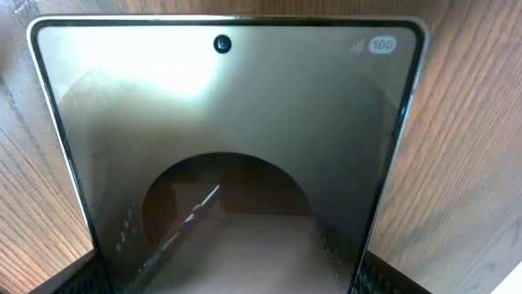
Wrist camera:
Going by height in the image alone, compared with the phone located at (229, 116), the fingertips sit lower.
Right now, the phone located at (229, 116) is 53 millimetres from the gripper tips.
